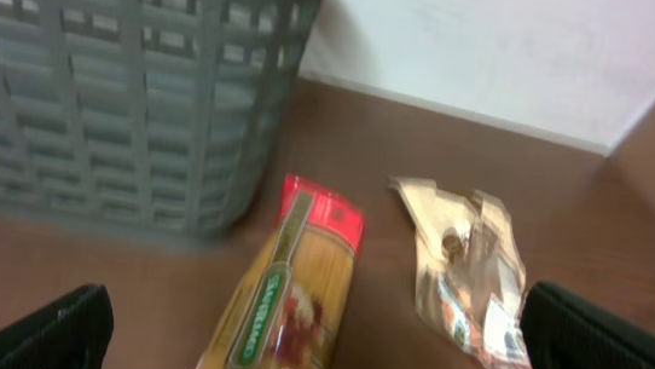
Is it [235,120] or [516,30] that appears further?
[516,30]

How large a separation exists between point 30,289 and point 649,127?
82.9 cm

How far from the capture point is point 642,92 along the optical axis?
2.044 ft

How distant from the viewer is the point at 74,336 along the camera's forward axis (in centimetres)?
8.0

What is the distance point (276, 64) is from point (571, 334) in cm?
16.8

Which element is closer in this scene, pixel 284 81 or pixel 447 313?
pixel 284 81

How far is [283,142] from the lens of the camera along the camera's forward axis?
18.54 inches

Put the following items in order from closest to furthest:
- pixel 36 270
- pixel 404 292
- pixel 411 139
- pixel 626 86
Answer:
pixel 36 270
pixel 404 292
pixel 411 139
pixel 626 86

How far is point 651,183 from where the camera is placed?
24.08 inches

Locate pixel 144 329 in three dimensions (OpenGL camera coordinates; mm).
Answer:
(-127, -100, -269)

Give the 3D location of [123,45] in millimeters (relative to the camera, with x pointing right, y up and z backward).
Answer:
(-94, 64, -176)

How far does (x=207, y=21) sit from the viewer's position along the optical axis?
0.17 metres

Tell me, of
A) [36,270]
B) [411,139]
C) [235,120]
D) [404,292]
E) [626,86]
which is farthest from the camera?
[626,86]

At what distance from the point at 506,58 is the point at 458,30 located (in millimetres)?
91

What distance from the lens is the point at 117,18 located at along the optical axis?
0.17 meters

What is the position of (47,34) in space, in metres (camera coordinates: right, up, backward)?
(-0.128, 0.068, -0.172)

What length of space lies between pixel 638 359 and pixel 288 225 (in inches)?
10.78

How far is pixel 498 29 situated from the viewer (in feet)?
1.86

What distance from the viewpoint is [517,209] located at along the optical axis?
0.49 m

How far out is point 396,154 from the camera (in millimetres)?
514

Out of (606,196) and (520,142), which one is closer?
(606,196)

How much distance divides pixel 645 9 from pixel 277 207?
58.0cm

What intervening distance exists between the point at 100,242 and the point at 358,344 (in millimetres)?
218
